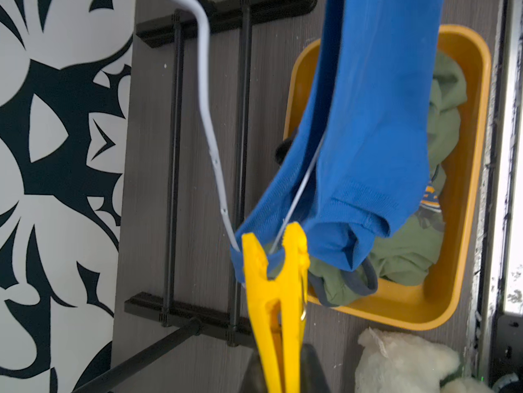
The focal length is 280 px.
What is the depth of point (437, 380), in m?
0.35
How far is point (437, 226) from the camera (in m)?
0.35
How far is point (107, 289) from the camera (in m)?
0.65
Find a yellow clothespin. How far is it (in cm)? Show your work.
Position in the image: (278, 297)
Edge pixels: (252, 326), (304, 323)
Size in the image = √((304 - 252)² + (326 - 323)²) = 52 px
Actual size ≈ 1.6 cm
Depth = focal length × actual size / size in the image = 280 × 1.6 / 52 = 8.6 cm
